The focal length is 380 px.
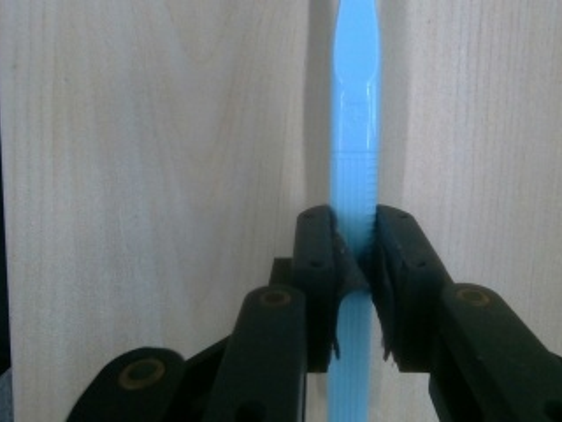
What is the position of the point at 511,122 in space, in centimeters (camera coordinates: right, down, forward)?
(7.2, -2.8, 11.2)

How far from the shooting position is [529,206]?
0.378ft

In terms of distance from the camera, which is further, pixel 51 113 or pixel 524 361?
pixel 51 113

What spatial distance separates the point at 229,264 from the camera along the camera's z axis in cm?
12.7

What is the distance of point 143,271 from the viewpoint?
130mm

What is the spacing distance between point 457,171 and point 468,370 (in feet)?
0.253

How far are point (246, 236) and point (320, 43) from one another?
6.4cm

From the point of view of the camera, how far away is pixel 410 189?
11.8 cm

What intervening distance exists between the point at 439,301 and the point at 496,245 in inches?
2.62

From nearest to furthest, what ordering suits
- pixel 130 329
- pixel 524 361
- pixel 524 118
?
pixel 524 361 < pixel 524 118 < pixel 130 329

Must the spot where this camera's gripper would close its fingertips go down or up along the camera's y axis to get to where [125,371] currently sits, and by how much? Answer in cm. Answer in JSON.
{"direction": "down", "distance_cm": 1.7}

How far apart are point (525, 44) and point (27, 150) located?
0.517 feet

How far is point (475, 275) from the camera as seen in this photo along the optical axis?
0.120m

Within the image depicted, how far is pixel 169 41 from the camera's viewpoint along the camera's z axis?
118mm

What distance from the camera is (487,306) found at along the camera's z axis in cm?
6.2

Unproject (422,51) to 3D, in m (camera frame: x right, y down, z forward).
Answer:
(0.043, -0.048, 0.112)

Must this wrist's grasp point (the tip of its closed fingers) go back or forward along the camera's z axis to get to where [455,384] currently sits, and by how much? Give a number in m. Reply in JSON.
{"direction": "back", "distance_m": 0.051}

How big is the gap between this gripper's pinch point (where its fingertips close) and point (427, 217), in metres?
0.029

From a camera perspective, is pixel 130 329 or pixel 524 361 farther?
pixel 130 329

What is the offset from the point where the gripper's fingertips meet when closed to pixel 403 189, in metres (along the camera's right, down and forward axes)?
(0.019, -0.013, 0.007)

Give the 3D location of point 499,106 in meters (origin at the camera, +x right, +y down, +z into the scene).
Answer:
(0.068, -0.032, 0.112)

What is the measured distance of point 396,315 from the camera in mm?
72

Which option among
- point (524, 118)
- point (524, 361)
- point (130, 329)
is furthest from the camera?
point (130, 329)

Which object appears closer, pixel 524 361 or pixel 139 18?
pixel 524 361

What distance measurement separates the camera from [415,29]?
0.111 m

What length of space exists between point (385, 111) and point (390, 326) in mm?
68

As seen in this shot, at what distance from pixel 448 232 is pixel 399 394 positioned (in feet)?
0.193
